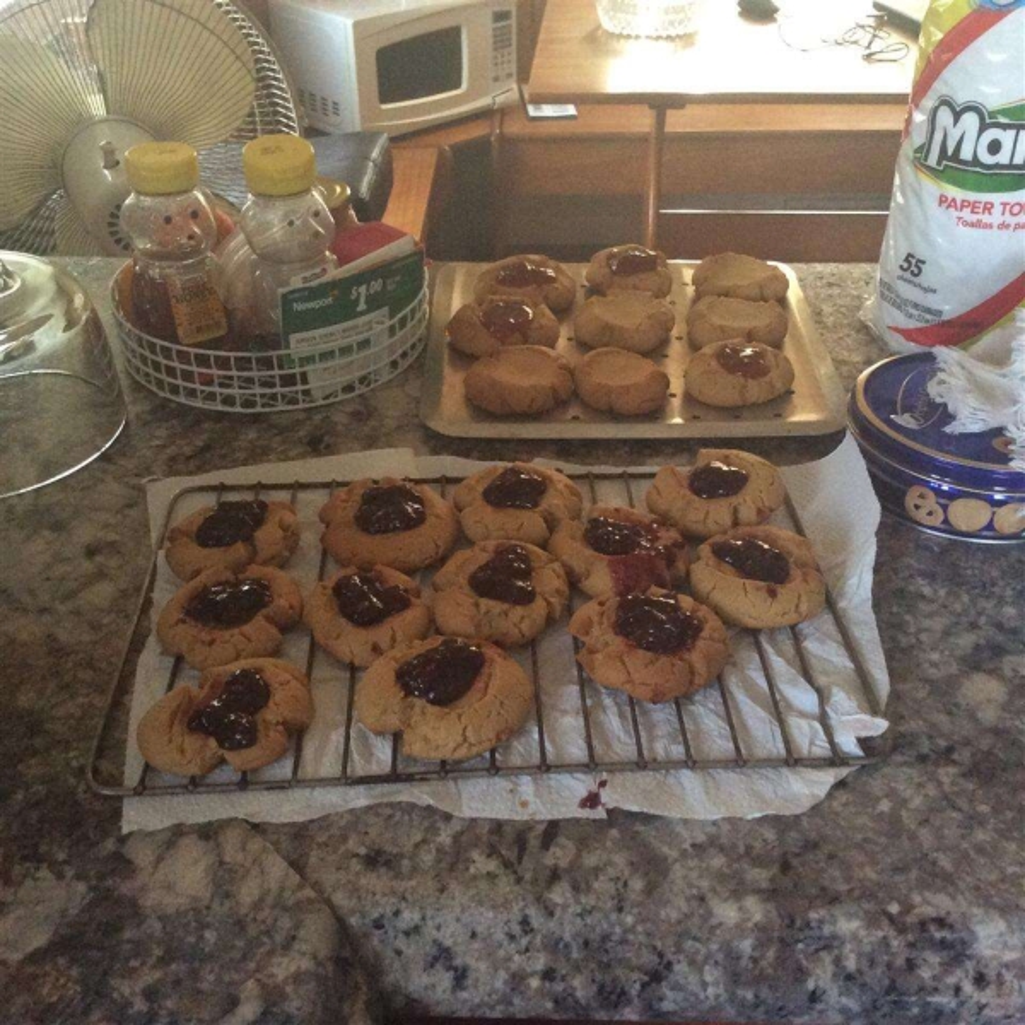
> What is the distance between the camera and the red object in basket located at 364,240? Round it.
1.21 meters
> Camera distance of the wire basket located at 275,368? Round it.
1.18 meters
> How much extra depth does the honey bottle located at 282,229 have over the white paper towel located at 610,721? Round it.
0.21 meters
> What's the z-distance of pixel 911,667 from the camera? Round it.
0.99 meters
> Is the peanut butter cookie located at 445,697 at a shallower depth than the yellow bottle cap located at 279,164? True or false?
true
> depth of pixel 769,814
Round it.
0.90 meters
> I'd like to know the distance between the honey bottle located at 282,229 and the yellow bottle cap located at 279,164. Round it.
0.07 meters
